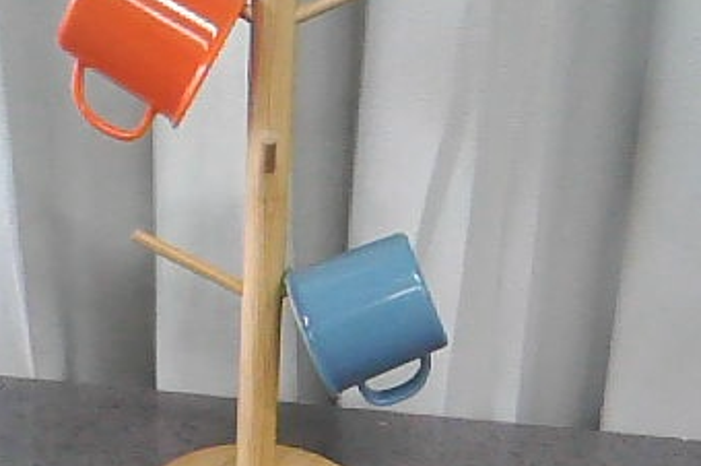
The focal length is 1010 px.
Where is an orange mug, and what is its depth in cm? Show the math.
Location: (151, 17)
Endpoints: (70, 2), (205, 77)
Size in pixels = √((205 − 70)² + (77 − 2)²) = 154 px
Real size ≈ 6.9 cm
Distance = focal length × real size ÷ size in pixels = 1010 × 6.9 ÷ 154 = 45.3 cm
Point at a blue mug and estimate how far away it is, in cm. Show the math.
Location: (361, 306)
Endpoints: (307, 351), (432, 301)
Size in pixels = √((432 − 307)² + (351 − 301)²) = 135 px
Real size ≈ 6.8 cm
Distance = focal length × real size ÷ size in pixels = 1010 × 6.8 ÷ 135 = 50.9 cm
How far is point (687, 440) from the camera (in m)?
0.690
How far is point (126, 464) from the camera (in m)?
0.628
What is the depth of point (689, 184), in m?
0.621
